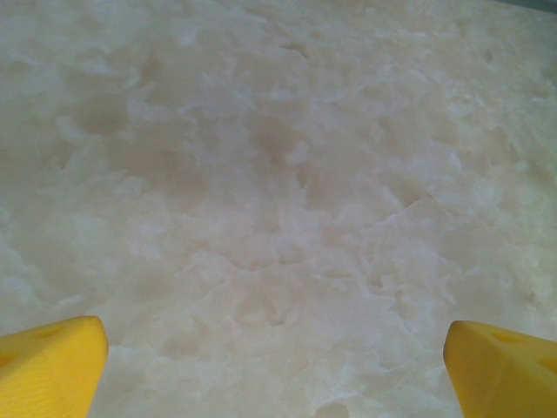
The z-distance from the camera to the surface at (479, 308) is 0.29 meters.
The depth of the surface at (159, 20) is 0.29 meters.
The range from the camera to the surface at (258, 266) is 0.25 meters.
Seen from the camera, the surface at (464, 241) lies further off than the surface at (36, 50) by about 0.05 meters.
